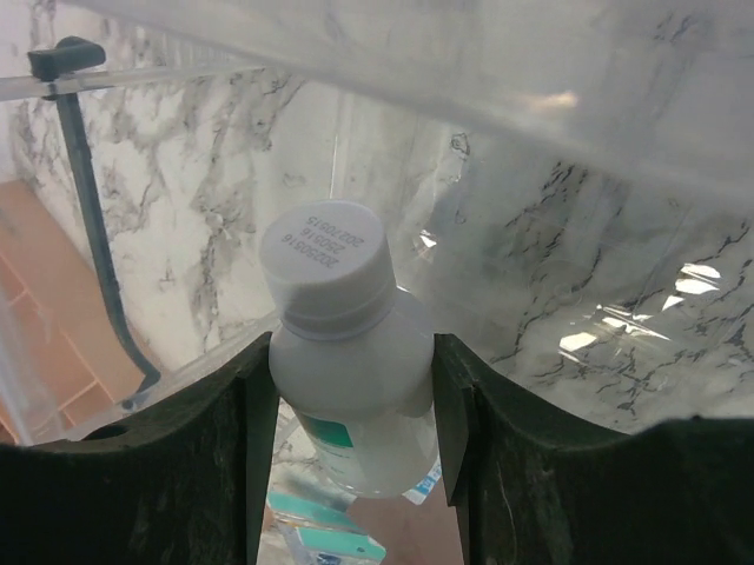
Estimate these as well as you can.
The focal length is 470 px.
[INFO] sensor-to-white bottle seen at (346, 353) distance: 0.116 meters
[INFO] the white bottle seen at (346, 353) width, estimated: 0.044 meters
